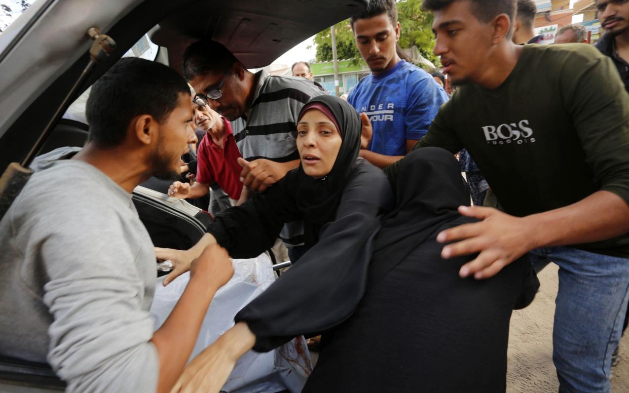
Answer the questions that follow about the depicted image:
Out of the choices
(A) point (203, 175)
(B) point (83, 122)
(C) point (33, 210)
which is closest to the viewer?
(C) point (33, 210)

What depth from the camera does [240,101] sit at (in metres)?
2.18

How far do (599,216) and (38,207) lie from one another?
1645 millimetres

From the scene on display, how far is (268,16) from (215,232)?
101cm

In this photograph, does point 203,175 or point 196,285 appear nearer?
point 196,285

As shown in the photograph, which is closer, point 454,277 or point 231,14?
point 454,277

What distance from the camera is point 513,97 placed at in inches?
60.2

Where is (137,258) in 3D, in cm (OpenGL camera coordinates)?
(-52, -18, -107)

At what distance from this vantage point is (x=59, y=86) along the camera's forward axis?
0.89 meters

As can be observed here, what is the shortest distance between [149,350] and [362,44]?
8.01 feet

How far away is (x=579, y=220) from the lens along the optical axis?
1.22m

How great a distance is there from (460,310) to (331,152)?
91cm

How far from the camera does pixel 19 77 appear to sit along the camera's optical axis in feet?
2.61

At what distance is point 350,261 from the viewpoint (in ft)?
4.10

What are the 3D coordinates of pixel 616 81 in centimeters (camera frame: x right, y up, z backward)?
(107, 41, -130)

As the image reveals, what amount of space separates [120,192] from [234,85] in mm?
1202

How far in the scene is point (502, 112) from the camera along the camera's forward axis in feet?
5.19

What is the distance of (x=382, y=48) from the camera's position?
2.63 metres

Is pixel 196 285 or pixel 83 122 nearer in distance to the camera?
pixel 196 285

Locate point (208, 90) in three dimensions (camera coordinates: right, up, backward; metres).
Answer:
(-0.60, 0.60, -2.08)

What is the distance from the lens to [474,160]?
6.18 feet

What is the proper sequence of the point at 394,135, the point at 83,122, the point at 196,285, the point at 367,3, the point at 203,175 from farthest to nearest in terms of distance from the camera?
1. the point at 203,175
2. the point at 394,135
3. the point at 83,122
4. the point at 367,3
5. the point at 196,285

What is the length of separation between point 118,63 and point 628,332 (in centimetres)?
387
